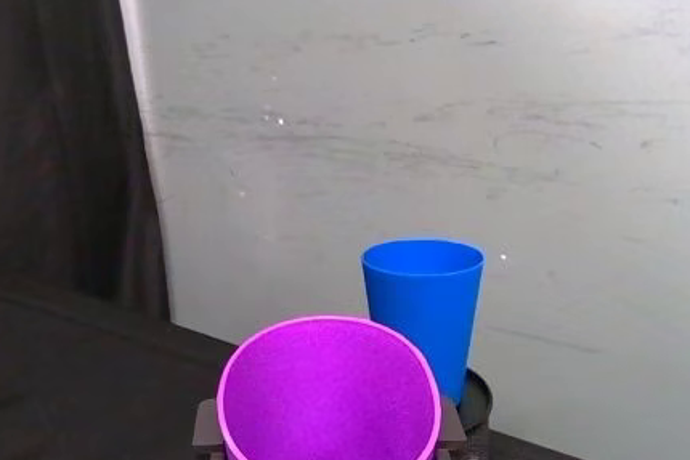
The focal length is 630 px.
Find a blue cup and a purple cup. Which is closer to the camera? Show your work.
Blue cup: pixel (424, 308), depth: about 30.9 cm
Purple cup: pixel (328, 439), depth: about 17.7 cm
Compare the depths: 17.7 < 30.9
Answer: purple cup
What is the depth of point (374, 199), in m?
0.815
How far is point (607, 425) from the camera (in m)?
0.688
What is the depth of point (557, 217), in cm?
66.7
